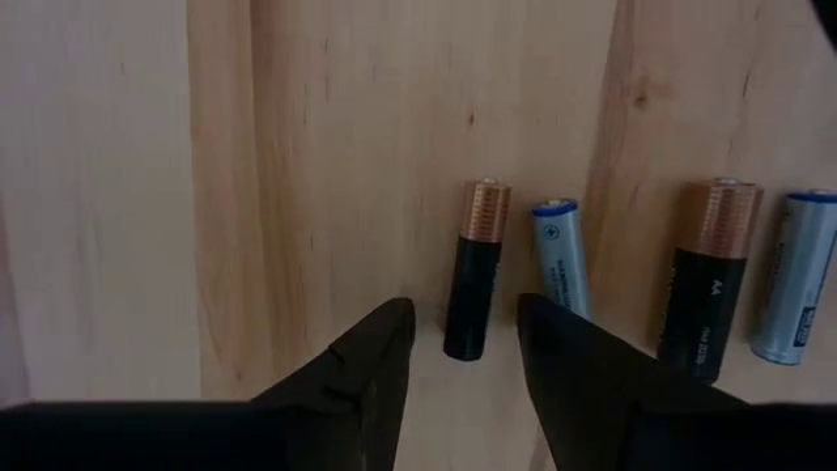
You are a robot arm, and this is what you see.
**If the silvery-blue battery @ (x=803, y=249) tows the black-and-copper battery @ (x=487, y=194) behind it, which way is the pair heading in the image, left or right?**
right

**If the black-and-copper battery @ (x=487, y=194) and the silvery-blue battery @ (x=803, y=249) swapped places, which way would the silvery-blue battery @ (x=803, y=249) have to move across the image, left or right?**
left

